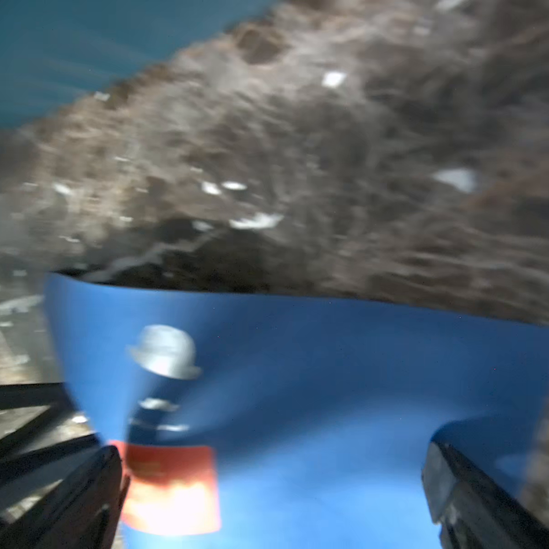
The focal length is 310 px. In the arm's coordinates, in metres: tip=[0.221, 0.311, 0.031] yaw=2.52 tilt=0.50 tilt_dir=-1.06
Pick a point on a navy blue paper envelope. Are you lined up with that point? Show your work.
Navy blue paper envelope: at (315, 390)
Where the gripper would land: (293, 426)
Offset right in the picture ≈ 0.007 m
Offset up in the picture ≈ 0.015 m
Picture right, in the arm's axes = (cos(yaw), sin(yaw)) = (cos(2.52), sin(2.52)) = (-0.813, 0.582)
Picture up, in the arm's axes = (-sin(yaw), cos(yaw)) = (-0.582, -0.813)
Move = offset right × picture right + offset up × picture up = 0.007 × (-0.813, 0.582) + 0.015 × (-0.582, -0.813) = (-0.014, -0.008) m
New position = tip + move = (0.221, 0.311) + (-0.014, -0.008) = (0.207, 0.303) m
Length of the move = √((-0.014)² + (-0.008)²) = 0.016 m
Lined up (within 0.02 m)? 0.016 < 0.02, so yes
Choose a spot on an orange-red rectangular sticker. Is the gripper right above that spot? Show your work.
Orange-red rectangular sticker: at (153, 504)
Where the gripper would land: (293, 426)
Offset right in the picture ≈ -0.050 m
Offset up in the picture ≈ -0.037 m
Picture right, in the arm's axes = (cos(yaw), sin(yaw)) = (cos(2.52), sin(2.52)) = (-0.813, 0.582)
Picture up, in the arm's axes = (-sin(yaw), cos(yaw)) = (-0.582, -0.813)
Move = offset right × picture right + offset up × picture up = -0.050 × (-0.813, 0.582) + (-0.037) × (-0.582, -0.813) = (0.062, 0.001) m
New position = tip + move = (0.221, 0.311) + (0.062, 0.001) = (0.283, 0.312) m
Length of the move = √(0.062² + 0.001²) = 0.062 m
Lined up (within 0.02 m)? 0.062 ≥ 0.02, so no
